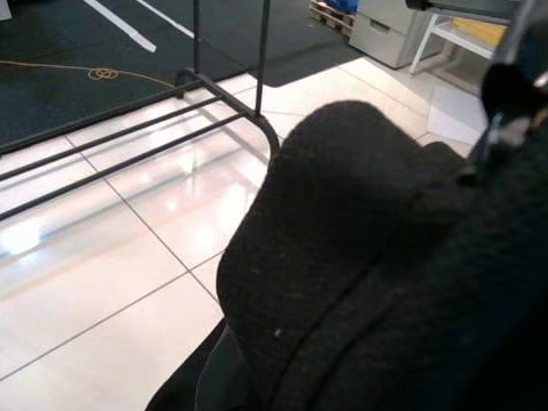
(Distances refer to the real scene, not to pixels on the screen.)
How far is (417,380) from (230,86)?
157.4 centimetres

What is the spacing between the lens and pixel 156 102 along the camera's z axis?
4.704ft

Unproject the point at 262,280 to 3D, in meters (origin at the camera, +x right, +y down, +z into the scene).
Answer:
(-0.002, 0.011, 0.066)

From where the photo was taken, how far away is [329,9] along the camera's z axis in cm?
204.4

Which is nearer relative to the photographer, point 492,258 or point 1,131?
point 492,258

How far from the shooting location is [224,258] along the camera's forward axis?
0.072 metres

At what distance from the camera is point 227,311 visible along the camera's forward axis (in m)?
0.070

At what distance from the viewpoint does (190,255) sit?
1.029 meters

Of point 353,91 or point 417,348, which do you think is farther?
point 353,91

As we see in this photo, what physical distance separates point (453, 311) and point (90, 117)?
1375mm

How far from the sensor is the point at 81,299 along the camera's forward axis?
0.906 metres

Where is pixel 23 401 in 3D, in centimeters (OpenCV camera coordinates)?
(-42.7, 33.4, 75.7)

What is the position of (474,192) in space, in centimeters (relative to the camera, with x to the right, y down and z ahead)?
(3.4, -0.2, 8.1)

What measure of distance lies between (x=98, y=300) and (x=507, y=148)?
941mm

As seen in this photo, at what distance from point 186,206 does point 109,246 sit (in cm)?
21.5

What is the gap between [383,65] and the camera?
1.859 metres

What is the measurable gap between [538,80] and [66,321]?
938mm

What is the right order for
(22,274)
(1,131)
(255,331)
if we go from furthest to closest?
(1,131) > (22,274) > (255,331)

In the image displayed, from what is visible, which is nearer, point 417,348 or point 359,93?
point 417,348

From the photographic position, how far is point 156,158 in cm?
124.2

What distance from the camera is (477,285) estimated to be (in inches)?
3.05

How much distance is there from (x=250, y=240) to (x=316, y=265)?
10 mm

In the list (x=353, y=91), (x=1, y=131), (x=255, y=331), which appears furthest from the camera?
(x=353, y=91)
